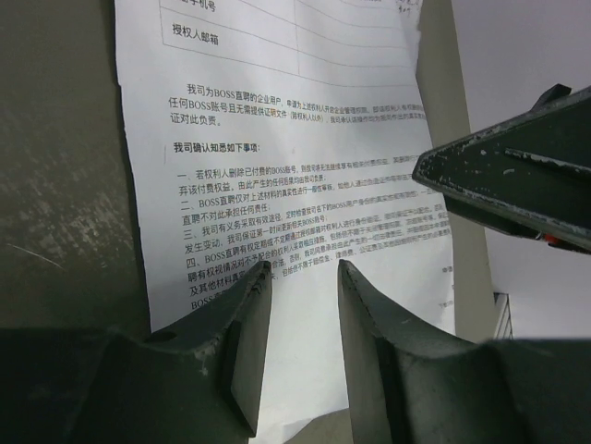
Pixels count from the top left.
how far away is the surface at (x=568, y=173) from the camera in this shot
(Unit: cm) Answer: About 13.7 cm from the camera.
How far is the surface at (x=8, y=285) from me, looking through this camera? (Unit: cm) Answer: The surface at (x=8, y=285) sits about 8.7 cm away.
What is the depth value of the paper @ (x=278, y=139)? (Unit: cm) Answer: Roughly 15.7 cm from the viewpoint.
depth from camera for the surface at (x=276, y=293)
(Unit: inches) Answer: 6.2 in, roughly.
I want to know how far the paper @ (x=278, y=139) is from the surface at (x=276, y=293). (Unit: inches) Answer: About 2.7 in apart.
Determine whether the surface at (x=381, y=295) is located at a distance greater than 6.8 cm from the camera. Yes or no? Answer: Yes
